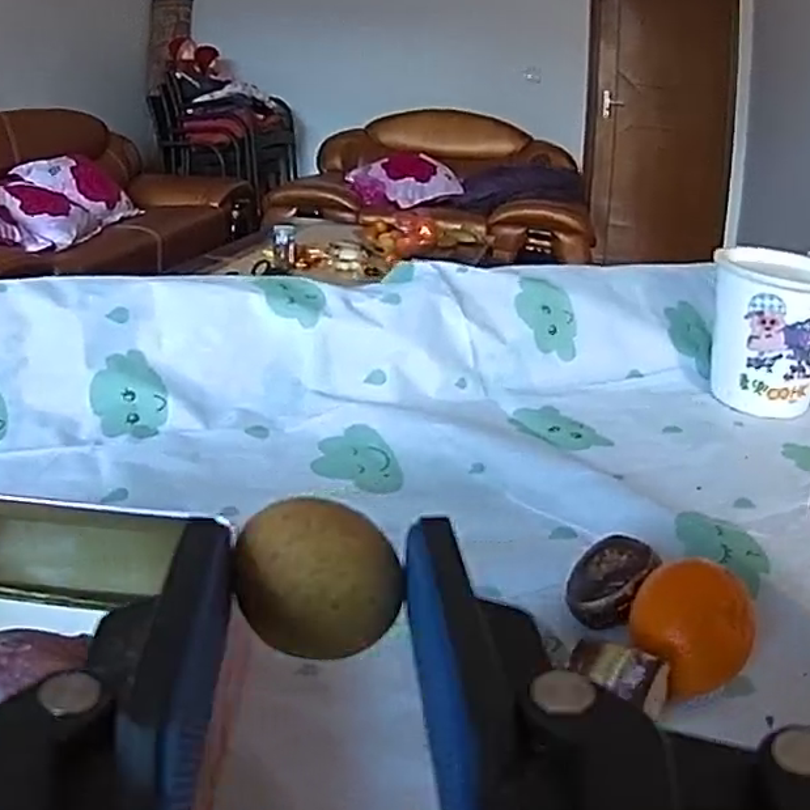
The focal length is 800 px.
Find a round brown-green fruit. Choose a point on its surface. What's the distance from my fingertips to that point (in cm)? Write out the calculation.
Where the fingertips would meet: pixel (315, 549), depth ≈ 13.1 cm
Round brown-green fruit: pixel (318, 581), depth ≈ 11.3 cm
Ahead = object depth - fingertip depth = 11.3 - 13.1 = -1.8 cm
Right of the fingertips ≈ 0.0 cm
Down from the fingertips ≈ 0.0 cm
Total distance = √(ahead² + right² + down²) = √((-1.8)² + 0.0² + 0.0²) = 1.8 cm
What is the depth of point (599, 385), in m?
0.51
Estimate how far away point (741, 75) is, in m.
3.89
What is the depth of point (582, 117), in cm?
419.4
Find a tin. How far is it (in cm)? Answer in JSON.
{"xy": [24, 526], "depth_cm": 27.0}
